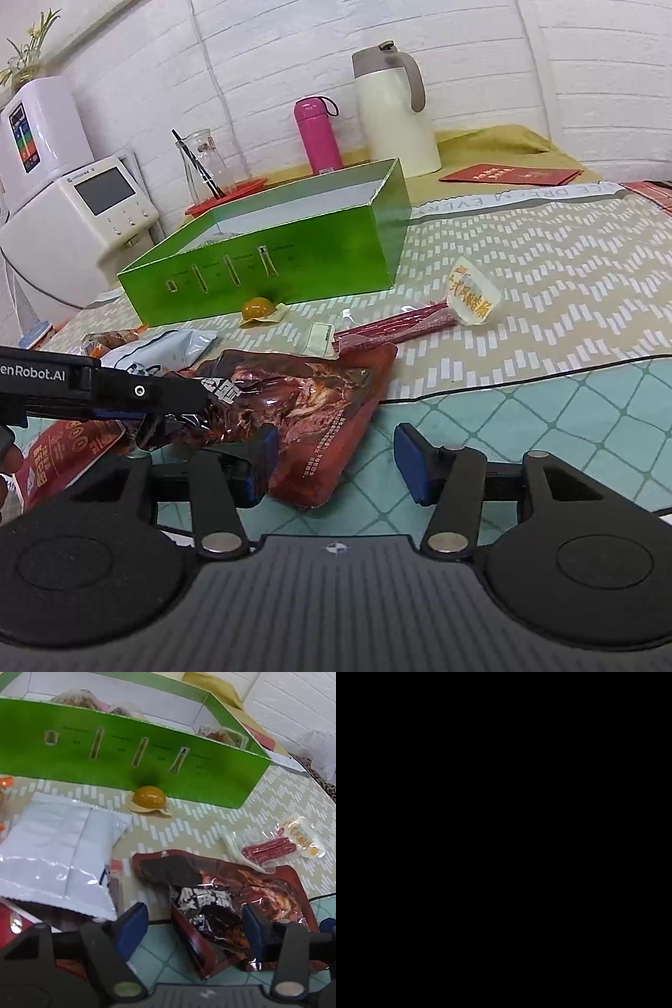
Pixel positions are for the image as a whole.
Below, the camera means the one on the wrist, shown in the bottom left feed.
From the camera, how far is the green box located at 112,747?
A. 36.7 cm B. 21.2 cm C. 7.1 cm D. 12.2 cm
B

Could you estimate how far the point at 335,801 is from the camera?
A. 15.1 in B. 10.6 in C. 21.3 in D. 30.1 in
D

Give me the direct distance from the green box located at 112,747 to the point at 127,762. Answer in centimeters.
2.0 cm

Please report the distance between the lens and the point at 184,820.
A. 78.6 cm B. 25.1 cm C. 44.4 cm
B

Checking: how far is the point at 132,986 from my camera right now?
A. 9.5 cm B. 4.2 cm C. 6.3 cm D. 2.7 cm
C

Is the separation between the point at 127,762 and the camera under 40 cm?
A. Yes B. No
A

